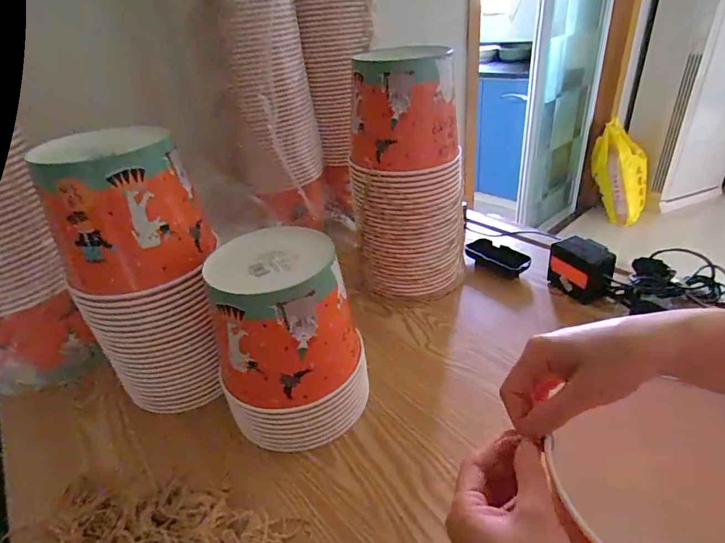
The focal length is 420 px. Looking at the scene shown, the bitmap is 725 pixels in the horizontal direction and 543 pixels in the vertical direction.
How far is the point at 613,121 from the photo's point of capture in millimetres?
2147

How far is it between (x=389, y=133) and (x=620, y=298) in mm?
388

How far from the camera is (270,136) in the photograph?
678 millimetres

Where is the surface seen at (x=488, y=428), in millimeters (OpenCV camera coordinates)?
(135, 167, 449)

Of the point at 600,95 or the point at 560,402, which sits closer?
the point at 560,402

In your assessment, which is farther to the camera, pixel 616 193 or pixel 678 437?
pixel 616 193

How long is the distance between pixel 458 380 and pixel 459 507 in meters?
0.263

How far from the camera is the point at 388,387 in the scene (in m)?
0.514

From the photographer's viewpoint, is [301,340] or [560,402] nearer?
[560,402]

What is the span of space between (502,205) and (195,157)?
7.427 feet

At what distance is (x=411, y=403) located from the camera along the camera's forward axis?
0.492 metres

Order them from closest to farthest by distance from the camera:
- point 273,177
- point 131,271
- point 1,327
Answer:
point 131,271 < point 1,327 < point 273,177

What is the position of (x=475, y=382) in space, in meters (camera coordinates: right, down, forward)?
(0.136, 0.134, 0.510)

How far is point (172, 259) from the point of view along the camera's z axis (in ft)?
1.427

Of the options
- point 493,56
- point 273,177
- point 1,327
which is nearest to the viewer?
point 1,327

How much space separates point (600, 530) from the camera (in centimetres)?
40.2

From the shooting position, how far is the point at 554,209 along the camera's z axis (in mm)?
2236

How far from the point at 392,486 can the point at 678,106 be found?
2.637 meters

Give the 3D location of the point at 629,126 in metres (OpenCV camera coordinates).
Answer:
(1.392, -0.754, 2.202)

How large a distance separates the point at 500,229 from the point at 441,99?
376 mm

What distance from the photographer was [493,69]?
2221mm

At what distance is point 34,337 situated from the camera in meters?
0.541

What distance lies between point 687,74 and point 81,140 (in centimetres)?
267.2
